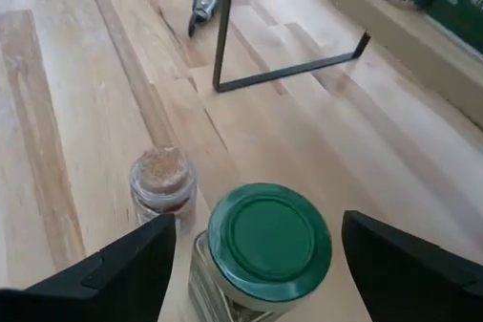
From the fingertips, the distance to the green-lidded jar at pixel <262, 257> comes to 1.2 cm.
